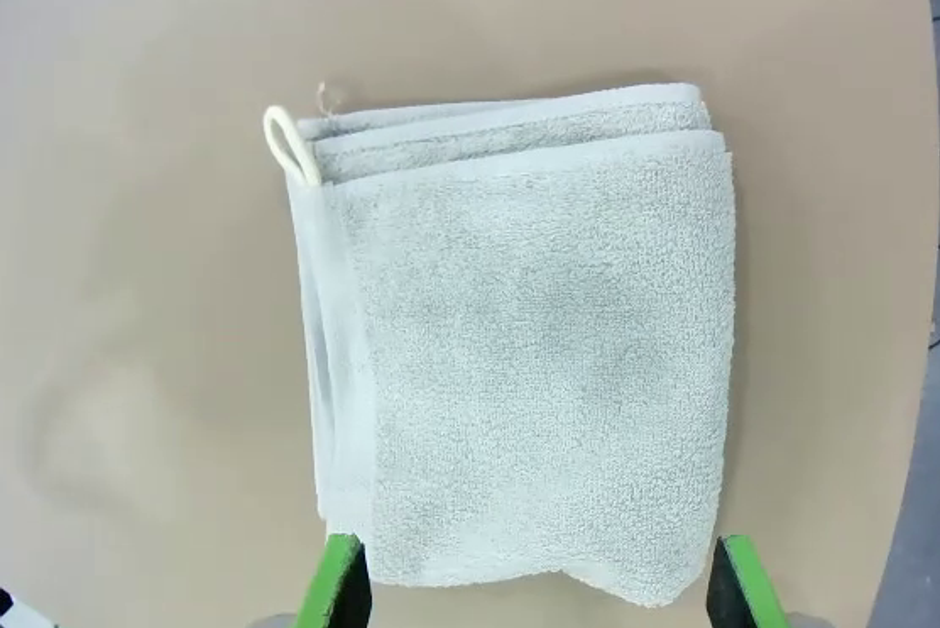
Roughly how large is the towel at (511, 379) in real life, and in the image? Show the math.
Actual size ≈ 17.5 cm
Edge pixels: (496, 102), (523, 575)
Size in pixels = √((523 − 496)² + (575 − 102)²) = 474 px
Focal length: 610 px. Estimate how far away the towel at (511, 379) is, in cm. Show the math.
Distance from the camera = focal length × actual size ÷ size in pixels = 610 × 17.5 ÷ 474 = 22.5 cm
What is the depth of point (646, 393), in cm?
20.5
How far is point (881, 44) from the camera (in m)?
0.18
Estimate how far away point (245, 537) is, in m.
0.31
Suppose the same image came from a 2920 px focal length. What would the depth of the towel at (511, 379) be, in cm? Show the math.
Distance from the camera = focal length × actual size ÷ size in pixels = 2920 × 17.5 ÷ 474 = 107.8 cm
